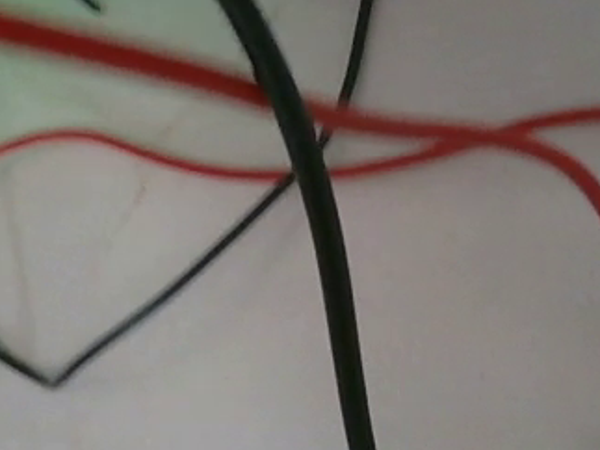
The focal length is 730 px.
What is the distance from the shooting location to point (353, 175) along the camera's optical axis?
0.193 m

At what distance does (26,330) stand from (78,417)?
0.035 m

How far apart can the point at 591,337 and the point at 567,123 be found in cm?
5.0

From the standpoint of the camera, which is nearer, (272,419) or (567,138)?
(567,138)

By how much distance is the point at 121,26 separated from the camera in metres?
0.233

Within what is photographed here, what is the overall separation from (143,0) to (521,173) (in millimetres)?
130

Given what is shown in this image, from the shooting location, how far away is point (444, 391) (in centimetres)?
17.8

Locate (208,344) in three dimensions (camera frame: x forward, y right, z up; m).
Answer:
(0.206, -0.026, -0.034)

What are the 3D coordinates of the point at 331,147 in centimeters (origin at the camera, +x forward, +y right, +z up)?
(19.8, 0.8, 2.1)

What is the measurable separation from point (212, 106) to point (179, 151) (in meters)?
0.017

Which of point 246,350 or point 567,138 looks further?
point 246,350

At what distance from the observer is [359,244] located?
0.627 feet

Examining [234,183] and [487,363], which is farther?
[234,183]

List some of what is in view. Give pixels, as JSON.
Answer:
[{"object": "smooth black cable", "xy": [326, 264]}]

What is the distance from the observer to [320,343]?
0.192 meters

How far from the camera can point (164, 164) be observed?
219mm

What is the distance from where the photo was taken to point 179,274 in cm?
21.3

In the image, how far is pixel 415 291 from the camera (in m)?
0.184
